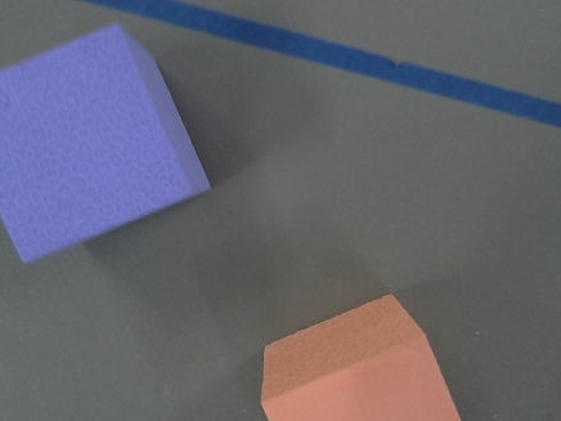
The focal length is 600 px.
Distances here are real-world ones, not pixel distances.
The vector from the point at x=8, y=222 to the point at x=30, y=108 has a length of 3.8 centimetres.
The photo places the point at x=471, y=149 at a depth of 26.5 centimetres.
Out of the point at x=52, y=403 and the point at x=299, y=394, the one further from the camera is the point at x=52, y=403.
As far as I can tell, the point at x=452, y=13 is 26.1 centimetres from the camera.
Of the point at x=8, y=222 and the point at x=131, y=14, the one in front from the camera's view is the point at x=8, y=222.
The point at x=30, y=108 has a depth from the camera of 19.8 centimetres.
